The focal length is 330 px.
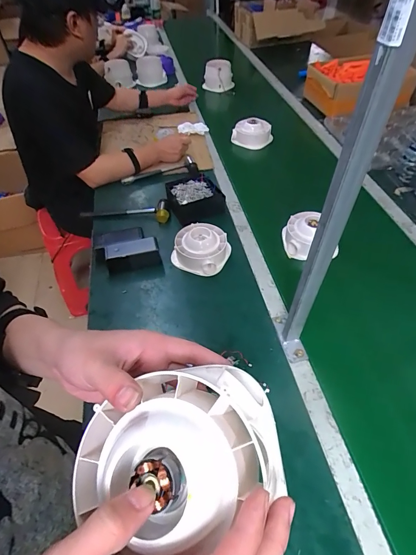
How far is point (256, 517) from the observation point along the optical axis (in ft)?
0.54

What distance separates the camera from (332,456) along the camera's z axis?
0.54 meters

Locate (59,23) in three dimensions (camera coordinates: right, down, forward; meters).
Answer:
(-0.410, -0.703, 0.904)

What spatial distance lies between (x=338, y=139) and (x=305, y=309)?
0.85 m

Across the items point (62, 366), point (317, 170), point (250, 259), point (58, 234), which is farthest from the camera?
point (317, 170)

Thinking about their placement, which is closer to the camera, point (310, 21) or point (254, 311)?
point (254, 311)

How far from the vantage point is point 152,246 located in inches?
31.44

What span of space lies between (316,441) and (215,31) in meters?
2.70

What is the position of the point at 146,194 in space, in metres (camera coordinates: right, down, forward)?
(-0.193, -0.261, 1.029)

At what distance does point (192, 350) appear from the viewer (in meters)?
0.27

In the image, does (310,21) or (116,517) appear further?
(310,21)

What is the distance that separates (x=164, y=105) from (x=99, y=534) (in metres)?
1.43

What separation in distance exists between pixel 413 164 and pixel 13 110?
1.19 m

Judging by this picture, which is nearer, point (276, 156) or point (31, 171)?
point (31, 171)

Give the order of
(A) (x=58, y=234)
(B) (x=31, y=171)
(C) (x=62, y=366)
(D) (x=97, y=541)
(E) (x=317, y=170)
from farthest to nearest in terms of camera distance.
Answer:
(E) (x=317, y=170) > (A) (x=58, y=234) > (B) (x=31, y=171) > (C) (x=62, y=366) > (D) (x=97, y=541)

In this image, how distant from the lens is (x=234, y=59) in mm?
2060

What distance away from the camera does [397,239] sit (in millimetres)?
870

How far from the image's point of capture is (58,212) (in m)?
1.21

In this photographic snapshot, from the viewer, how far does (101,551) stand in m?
0.15

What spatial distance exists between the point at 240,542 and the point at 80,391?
0.18m

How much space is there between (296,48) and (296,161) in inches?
33.10

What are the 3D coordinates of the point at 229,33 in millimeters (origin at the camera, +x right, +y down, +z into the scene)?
(135, -1509, 2026)

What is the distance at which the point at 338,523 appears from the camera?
0.48m
